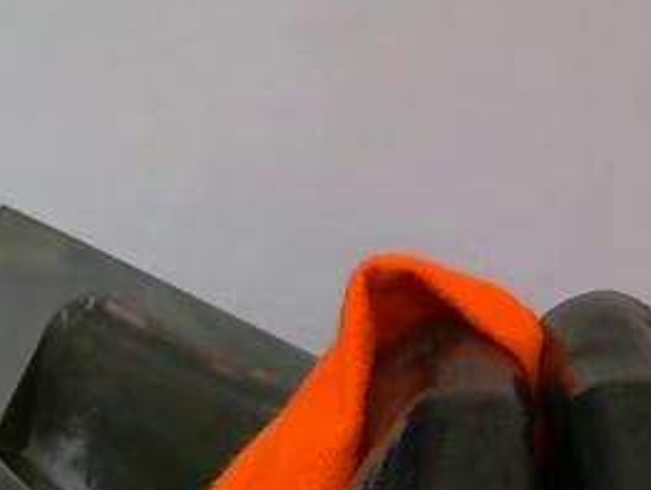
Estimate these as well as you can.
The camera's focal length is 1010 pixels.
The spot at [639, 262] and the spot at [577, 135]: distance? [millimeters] Around 75 millimeters, point to point.
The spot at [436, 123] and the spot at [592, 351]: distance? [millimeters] Around 482 millimeters, point to point.
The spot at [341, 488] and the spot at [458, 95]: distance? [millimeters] Around 487 millimeters, point to point.
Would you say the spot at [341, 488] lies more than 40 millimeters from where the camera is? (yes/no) Yes.
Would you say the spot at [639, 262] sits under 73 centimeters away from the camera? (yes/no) Yes.
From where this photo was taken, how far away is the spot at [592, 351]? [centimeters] Roughly 8.0 centimeters from the viewpoint.
